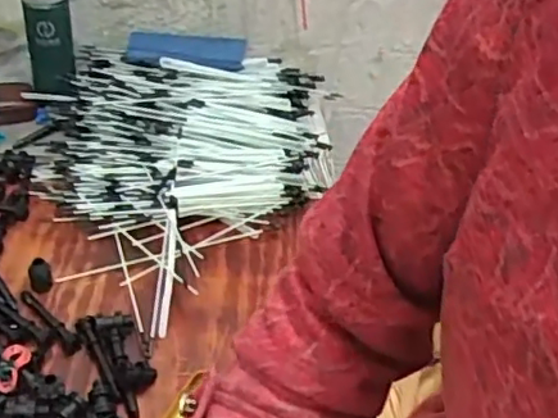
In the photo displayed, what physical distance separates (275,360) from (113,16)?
832mm

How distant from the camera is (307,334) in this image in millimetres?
346

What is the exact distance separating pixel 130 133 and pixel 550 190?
0.774 meters

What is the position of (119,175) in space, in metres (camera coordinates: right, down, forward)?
(-0.193, -0.041, 0.864)

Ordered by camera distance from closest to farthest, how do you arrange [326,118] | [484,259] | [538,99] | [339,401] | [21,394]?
1. [538,99]
2. [484,259]
3. [339,401]
4. [21,394]
5. [326,118]

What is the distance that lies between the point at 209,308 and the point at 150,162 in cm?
21.7

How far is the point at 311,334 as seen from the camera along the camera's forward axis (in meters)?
0.345

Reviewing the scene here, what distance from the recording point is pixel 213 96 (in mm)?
979

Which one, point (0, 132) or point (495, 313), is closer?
point (495, 313)

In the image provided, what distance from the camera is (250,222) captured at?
857 millimetres

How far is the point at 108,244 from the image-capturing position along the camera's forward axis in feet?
2.637

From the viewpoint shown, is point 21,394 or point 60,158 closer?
point 21,394

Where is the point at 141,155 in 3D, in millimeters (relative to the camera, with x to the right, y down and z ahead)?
(-173, -67, 895)

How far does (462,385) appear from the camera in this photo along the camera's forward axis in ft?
0.887

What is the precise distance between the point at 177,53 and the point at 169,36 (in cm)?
4.2

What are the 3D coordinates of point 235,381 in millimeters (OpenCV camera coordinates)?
(-22, 86, 359)

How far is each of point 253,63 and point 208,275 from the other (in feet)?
1.324

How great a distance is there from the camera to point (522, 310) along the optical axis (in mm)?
217

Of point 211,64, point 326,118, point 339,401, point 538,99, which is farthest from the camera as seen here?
point 326,118

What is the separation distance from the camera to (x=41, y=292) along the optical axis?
0.764 metres

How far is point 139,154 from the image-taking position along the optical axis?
0.898 m

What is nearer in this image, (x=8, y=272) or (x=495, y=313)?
(x=495, y=313)

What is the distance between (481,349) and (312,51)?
2.980 feet
